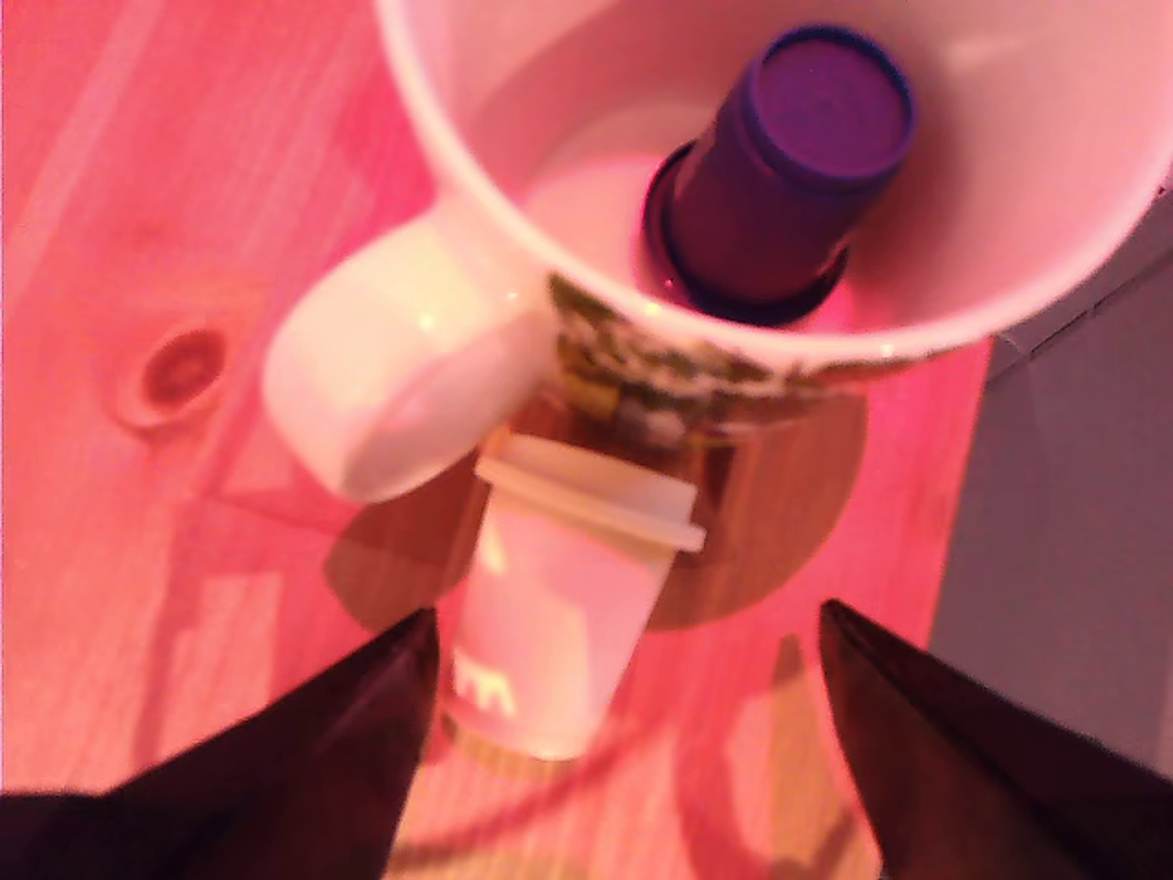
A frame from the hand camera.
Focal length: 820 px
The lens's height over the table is 14.8 centimeters.
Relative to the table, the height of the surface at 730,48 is 2.5 centimeters.
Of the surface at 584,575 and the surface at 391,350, the surface at 391,350 is higher.
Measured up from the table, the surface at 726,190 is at 3.7 centimeters.
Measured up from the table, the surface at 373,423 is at 6.2 centimeters.
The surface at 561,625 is 2.6 centimeters above the table.
